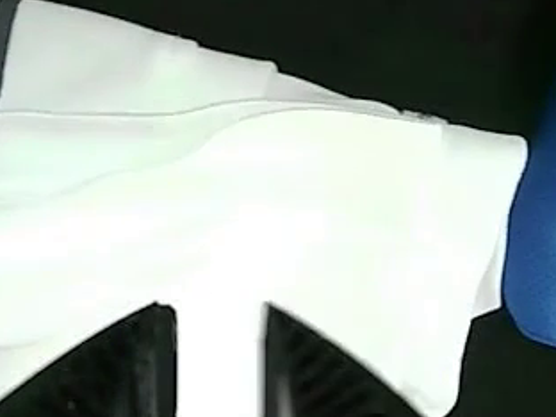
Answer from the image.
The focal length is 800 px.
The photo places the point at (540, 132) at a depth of 181 millimeters.
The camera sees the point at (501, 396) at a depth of 203 millimeters.
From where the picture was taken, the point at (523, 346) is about 200 millimeters away.
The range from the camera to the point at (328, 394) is 109 millimeters.
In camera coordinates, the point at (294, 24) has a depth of 178 millimeters.
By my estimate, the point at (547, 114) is 181 millimeters from the camera.
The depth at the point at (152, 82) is 172 millimeters.
